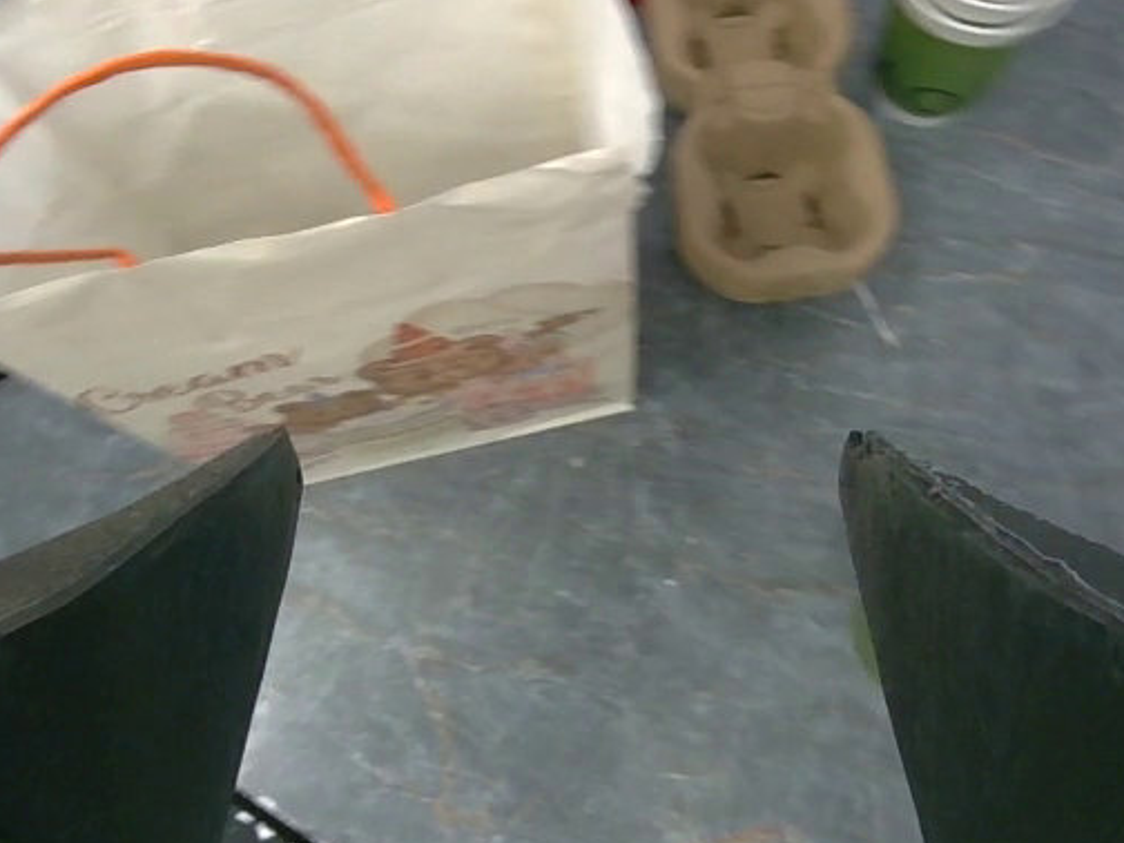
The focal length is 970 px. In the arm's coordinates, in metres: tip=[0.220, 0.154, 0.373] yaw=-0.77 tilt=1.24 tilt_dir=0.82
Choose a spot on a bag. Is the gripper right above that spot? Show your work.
Bag: at (322, 255)
Going straight down, the gripper lands at: (605, 624)
Error right in the image ≈ -0.080 m
Error up in the image ≈ 0.088 m
Image right, in the arm's axes = (cos(yaw), sin(yaw)) = (cos(-0.77), sin(-0.77)) = (0.718, -0.696)
Image up, in the arm's axes = (-sin(yaw), cos(yaw)) = (0.696, 0.718)
Move = error right × image right + error up × image up = -0.080 × (0.718, -0.696) + 0.088 × (0.696, 0.718) = (0.004, 0.119) m
New position = tip + move = (0.220, 0.154) + (0.004, 0.119) = (0.224, 0.273) m
Length of the move = √(0.004² + 0.119²) = 0.119 m
Lined up (within 0.02 m)? 0.119 ≥ 0.02, so no
